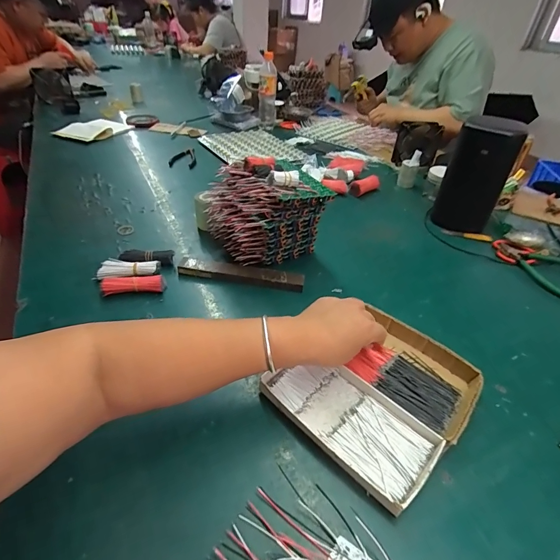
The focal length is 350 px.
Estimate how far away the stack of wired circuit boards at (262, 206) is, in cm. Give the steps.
Endpoints: (208, 194), (333, 194)
Physical size ≈ 21.6 cm
Size in pixels = 333 - 208 = 125 px
Depth = focal length * physical size / size in pixels = 350 * 21.6 / 125 = 60.5 cm
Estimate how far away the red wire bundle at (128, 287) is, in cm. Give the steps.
Endpoints: (99, 287), (165, 283)
Physical size ≈ 10.1 cm
Size in pixels = sqrt((165 - 99)^2 + (287 - 283)^2) = 66 px
Depth = focal length * physical size / size in pixels = 350 * 10.1 / 66 = 53.6 cm
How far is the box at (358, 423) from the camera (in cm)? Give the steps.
Endpoints: (266, 373), (417, 495)
Physical size ≈ 22.9 cm
Size in pixels = sqrt((417 - 266)^2 + (495 - 373)^2) = 194 px
Depth = focal length * physical size / size in pixels = 350 * 22.9 / 194 = 41.3 cm
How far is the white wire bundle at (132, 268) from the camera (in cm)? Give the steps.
Endpoints: (96, 271), (160, 265)
Physical size ≈ 10.5 cm
Size in pixels = sqrt((160 - 96)^2 + (271 - 265)^2) = 64 px
Depth = focal length * physical size / size in pixels = 350 * 10.5 / 64 = 57.4 cm
